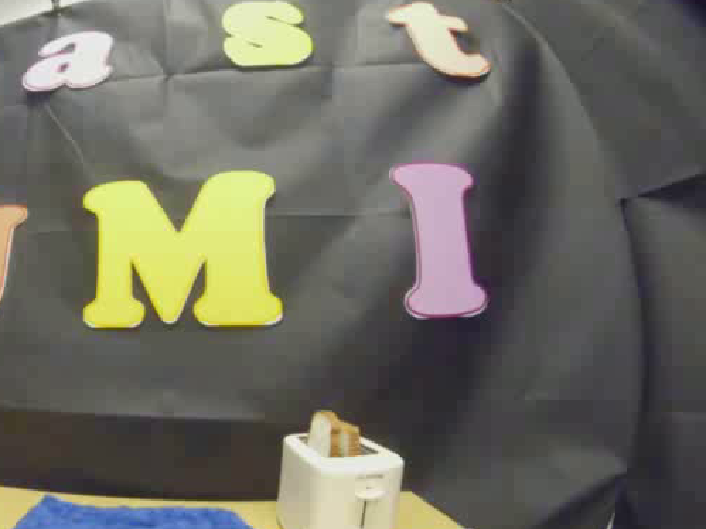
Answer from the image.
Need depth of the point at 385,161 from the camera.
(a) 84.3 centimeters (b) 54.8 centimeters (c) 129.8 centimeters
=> a
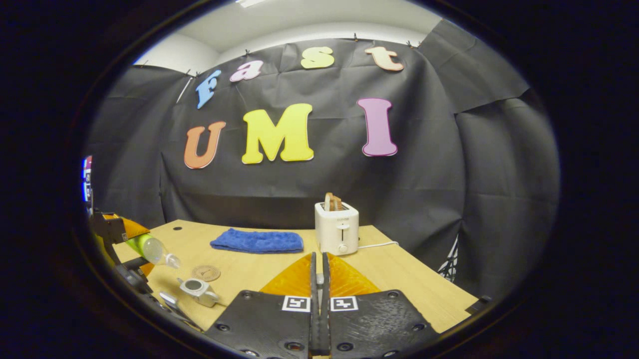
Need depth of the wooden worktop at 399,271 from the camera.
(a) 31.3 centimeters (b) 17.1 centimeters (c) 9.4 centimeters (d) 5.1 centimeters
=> a
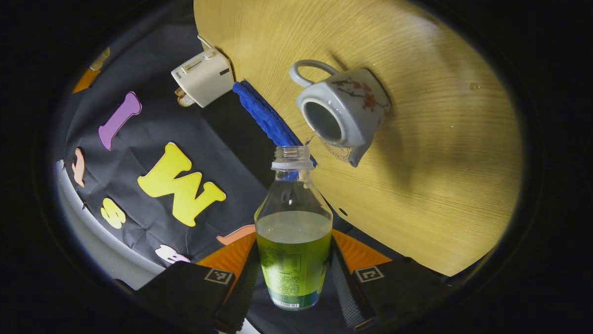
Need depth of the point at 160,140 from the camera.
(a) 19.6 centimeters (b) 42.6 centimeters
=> b
